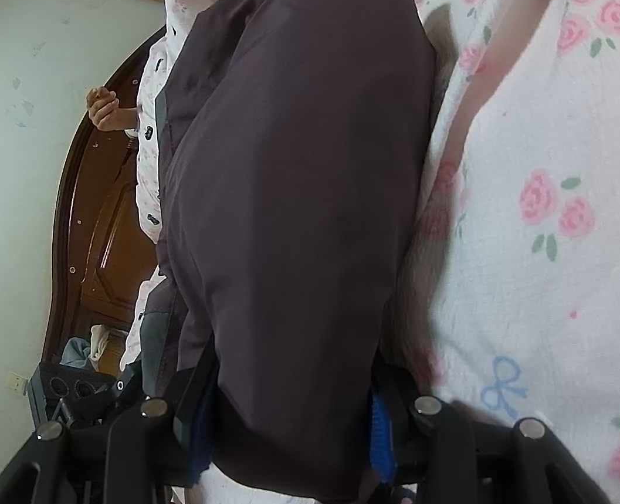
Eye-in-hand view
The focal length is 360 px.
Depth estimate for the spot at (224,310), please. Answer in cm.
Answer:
9.4 cm
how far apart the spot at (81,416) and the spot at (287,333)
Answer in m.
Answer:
0.146 m
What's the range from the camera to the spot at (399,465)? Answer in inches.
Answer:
2.6 in
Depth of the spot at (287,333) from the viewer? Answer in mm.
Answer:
88 mm
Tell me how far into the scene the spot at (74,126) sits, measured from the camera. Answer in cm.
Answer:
130.2 cm
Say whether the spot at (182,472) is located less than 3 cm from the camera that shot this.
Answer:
no
